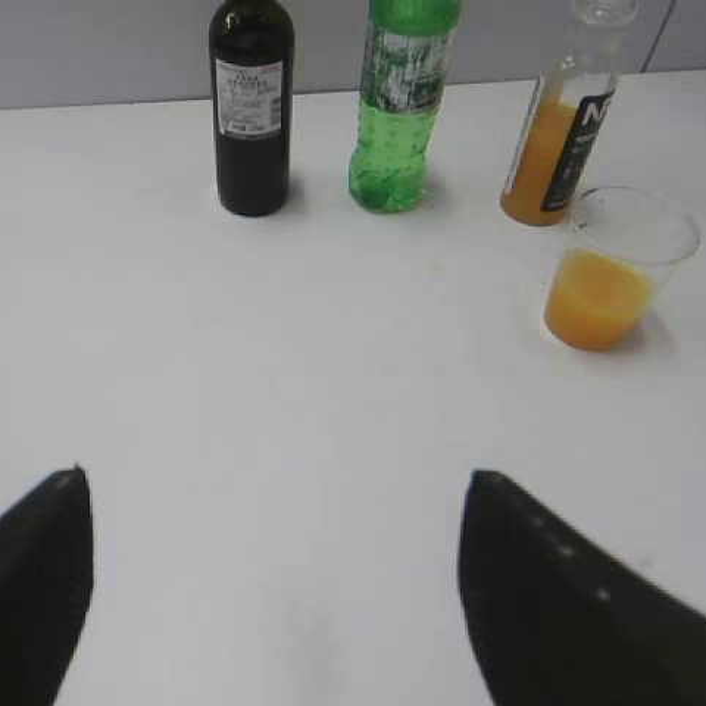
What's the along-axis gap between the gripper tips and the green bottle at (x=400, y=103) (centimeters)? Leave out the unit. 43.3
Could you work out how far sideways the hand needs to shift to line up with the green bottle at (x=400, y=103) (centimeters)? right 9.5
